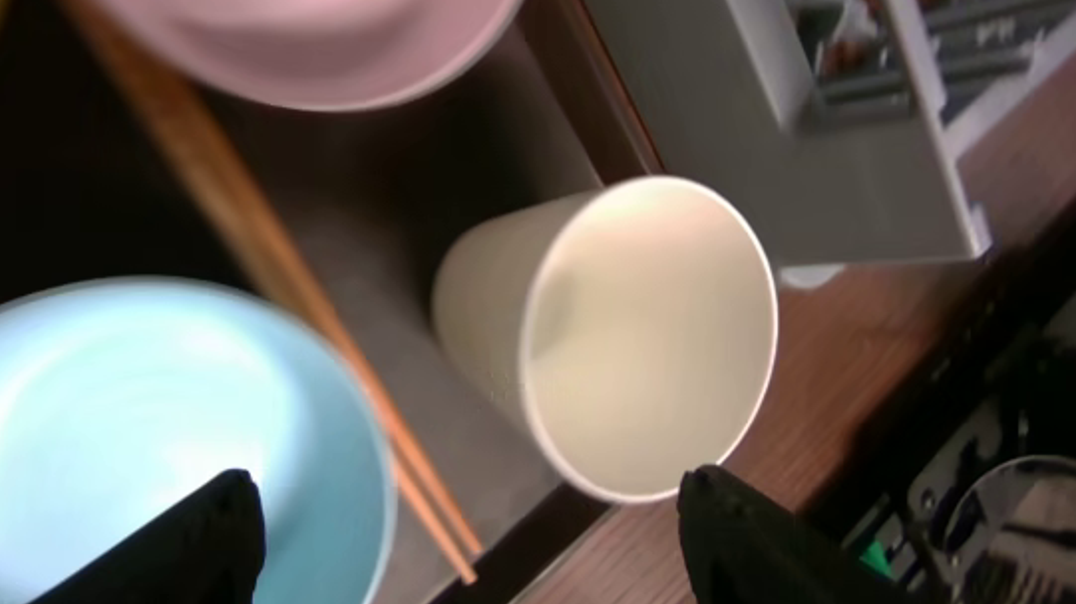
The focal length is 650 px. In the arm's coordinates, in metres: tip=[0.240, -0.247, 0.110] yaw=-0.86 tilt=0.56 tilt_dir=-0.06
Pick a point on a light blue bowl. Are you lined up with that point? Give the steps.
Light blue bowl: pixel (118, 388)
Spot straight below the gripper: (329, 372)
Gap right in the image ≈ -0.055 m
Gap up in the image ≈ -0.006 m
Image right, in the arm's axes = (cos(yaw), sin(yaw)) = (cos(-0.86), sin(-0.86)) = (0.652, -0.758)
Image up, in the arm's axes = (-sin(yaw), cos(yaw)) = (0.758, 0.652)
Move = gap right · image right + gap up · image up = -0.055 · (0.652, -0.758) + (-0.006) · (0.758, 0.652) = (-0.040, 0.038) m
Goal = tip + move = (0.240, -0.247) + (-0.040, 0.038) = (0.200, -0.209) m
Distance to move = √((-0.040)² + 0.038²) = 0.055 m
Lined up (within 0.02 m)? 0.055 ≥ 0.02, so no
